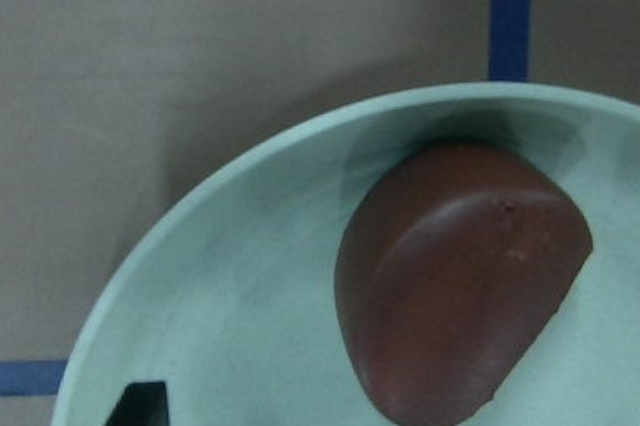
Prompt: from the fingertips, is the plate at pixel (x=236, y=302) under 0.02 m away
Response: No

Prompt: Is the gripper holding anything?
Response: No, it doesn't appear to be holding anything.

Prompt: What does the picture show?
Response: A smooth brown object with a rounded side and a straighter edge lies on a pale green plate, which sits on a greyish surface with blue lines.

